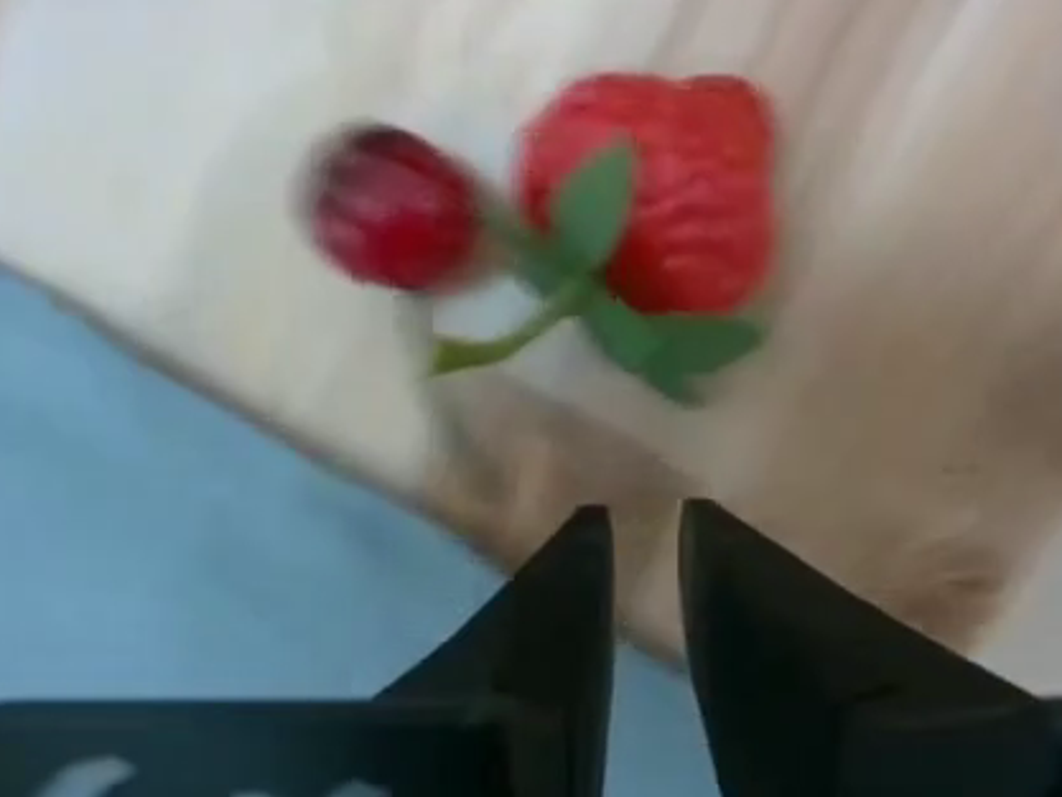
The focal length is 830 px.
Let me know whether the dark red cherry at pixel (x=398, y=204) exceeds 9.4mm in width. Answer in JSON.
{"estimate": true}
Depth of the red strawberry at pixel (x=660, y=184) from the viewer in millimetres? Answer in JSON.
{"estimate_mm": 93}
